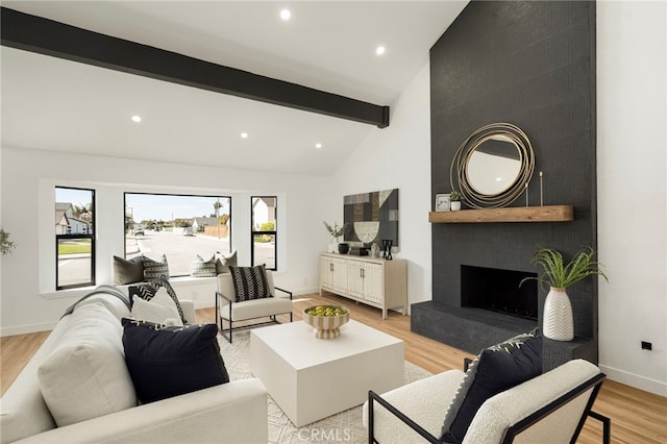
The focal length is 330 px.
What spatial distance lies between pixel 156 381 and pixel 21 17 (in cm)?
323

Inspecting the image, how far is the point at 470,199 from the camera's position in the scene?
3812mm

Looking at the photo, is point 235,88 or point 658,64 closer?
point 658,64

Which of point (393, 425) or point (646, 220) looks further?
point (646, 220)

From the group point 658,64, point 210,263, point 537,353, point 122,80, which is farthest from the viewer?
point 210,263

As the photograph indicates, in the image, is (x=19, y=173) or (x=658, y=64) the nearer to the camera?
(x=658, y=64)

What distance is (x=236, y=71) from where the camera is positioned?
3768mm

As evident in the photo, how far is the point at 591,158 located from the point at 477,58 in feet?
5.64

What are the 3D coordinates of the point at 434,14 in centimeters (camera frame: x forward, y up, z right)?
(387, 242, 117)

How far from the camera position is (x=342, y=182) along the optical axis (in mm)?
6344

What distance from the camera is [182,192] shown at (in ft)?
18.9

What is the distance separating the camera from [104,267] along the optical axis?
4934mm

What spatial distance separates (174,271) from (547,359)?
17.6ft

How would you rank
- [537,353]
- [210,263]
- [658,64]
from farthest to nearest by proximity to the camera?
1. [210,263]
2. [658,64]
3. [537,353]

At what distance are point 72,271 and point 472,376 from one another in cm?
542

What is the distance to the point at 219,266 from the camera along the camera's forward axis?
5672 mm

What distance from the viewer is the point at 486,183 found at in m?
3.65

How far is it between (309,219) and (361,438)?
4.56 meters

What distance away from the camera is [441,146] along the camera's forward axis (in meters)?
4.20

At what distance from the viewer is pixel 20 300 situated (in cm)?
405

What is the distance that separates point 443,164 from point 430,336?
208cm

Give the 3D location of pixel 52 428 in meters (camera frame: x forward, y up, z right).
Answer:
(1.19, -0.74, -1.00)

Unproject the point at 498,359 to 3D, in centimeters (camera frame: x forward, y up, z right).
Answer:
(127, -52, 63)
